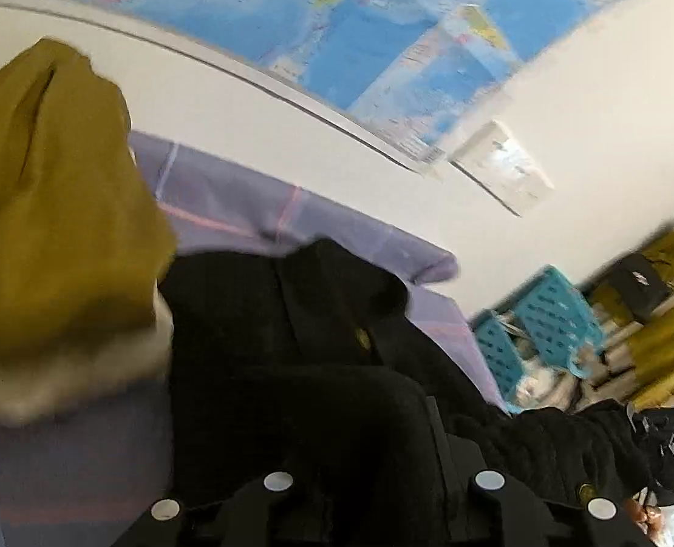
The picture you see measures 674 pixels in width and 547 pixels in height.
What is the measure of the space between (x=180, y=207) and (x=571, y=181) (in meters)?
0.66

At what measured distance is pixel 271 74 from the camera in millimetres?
337

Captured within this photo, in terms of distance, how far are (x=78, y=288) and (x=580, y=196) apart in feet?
2.68

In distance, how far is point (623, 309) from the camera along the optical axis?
0.95 metres

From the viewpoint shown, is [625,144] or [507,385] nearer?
[625,144]

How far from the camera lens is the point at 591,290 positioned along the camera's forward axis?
3.582 feet

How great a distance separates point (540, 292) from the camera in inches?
35.22

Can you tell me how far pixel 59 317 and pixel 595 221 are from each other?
990mm

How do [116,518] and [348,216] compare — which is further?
[348,216]

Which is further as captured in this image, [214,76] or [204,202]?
[204,202]

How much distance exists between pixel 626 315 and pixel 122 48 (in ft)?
4.46

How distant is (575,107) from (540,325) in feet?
2.01

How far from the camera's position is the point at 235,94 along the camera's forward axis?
34.3 cm

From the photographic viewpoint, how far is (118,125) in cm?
23.2

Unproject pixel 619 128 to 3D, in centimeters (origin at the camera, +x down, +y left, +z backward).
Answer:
(-28.7, -49.5, -49.8)

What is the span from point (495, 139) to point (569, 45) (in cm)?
18.4

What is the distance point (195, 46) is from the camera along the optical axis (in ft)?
0.94

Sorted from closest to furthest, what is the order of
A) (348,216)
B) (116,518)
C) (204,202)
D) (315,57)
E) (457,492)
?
(457,492)
(116,518)
(315,57)
(204,202)
(348,216)

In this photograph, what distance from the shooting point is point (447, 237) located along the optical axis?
654 mm

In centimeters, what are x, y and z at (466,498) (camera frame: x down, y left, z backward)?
(5.0, -2.8, -6.8)

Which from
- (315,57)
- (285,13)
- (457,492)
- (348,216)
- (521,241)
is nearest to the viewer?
(457,492)

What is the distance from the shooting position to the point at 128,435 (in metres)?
0.21

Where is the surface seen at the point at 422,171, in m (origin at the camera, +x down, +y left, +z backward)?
(-0.146, -0.118, -0.506)
